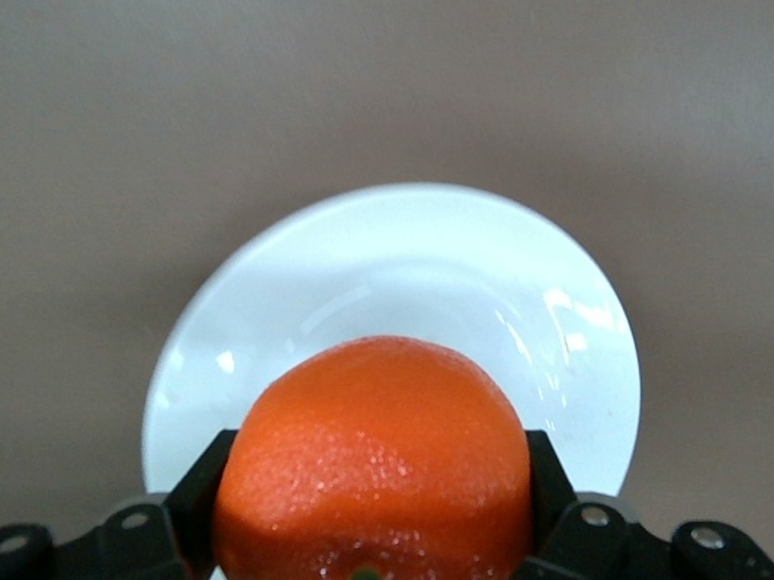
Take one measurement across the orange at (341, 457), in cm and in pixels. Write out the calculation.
True size ≈ 6.8 cm
Opposite edges: (230, 457), (527, 457)
Size in the image = 527 - 230 = 297 px
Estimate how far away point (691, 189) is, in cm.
30.6
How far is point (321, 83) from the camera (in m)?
0.252
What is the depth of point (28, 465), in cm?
24.8
